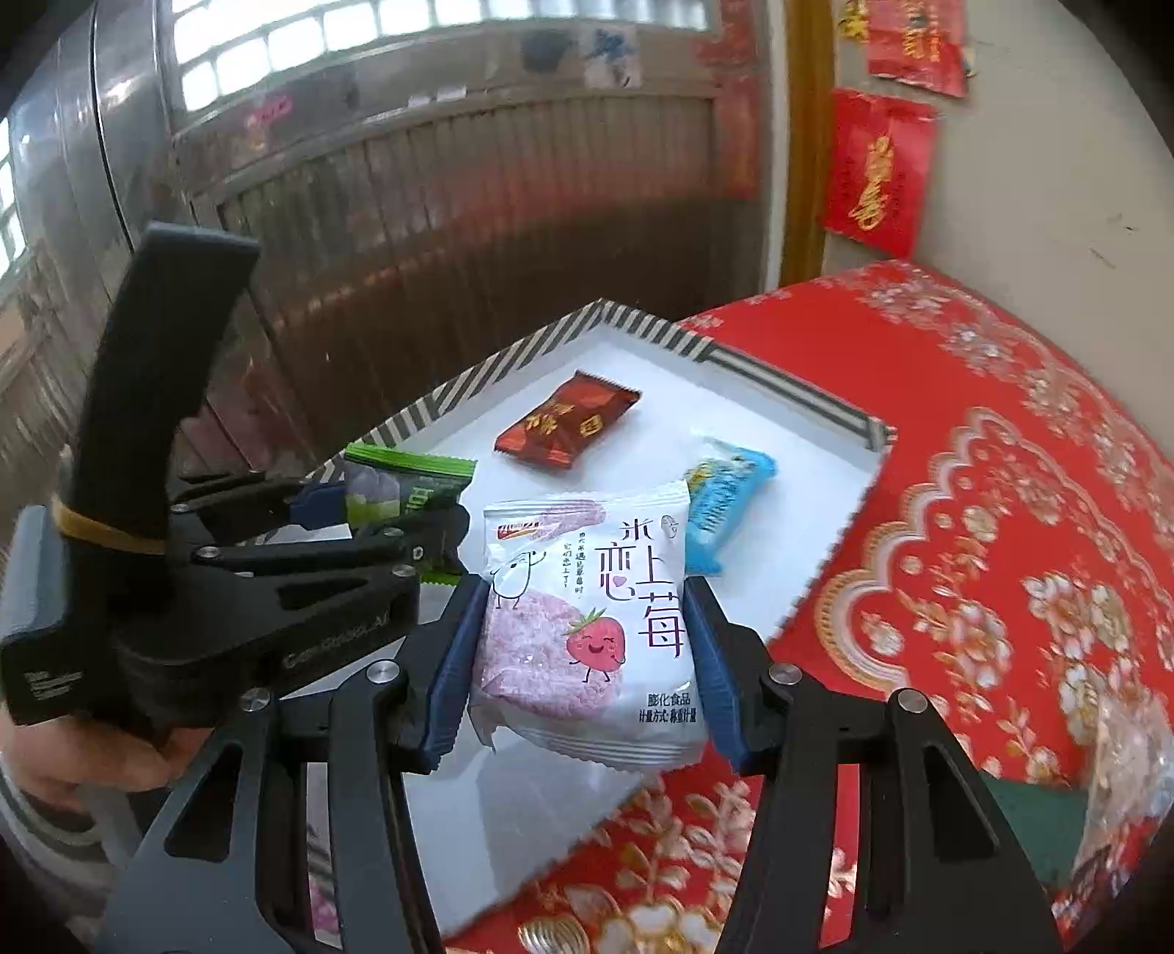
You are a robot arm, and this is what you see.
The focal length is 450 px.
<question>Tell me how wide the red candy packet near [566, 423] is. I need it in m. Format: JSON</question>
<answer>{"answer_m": 0.035}</answer>
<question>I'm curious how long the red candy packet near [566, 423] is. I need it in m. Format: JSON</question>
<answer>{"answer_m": 0.070}</answer>
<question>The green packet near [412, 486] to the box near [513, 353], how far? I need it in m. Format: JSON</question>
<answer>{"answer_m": 0.145}</answer>
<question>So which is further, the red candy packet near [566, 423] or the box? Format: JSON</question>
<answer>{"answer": "box"}</answer>
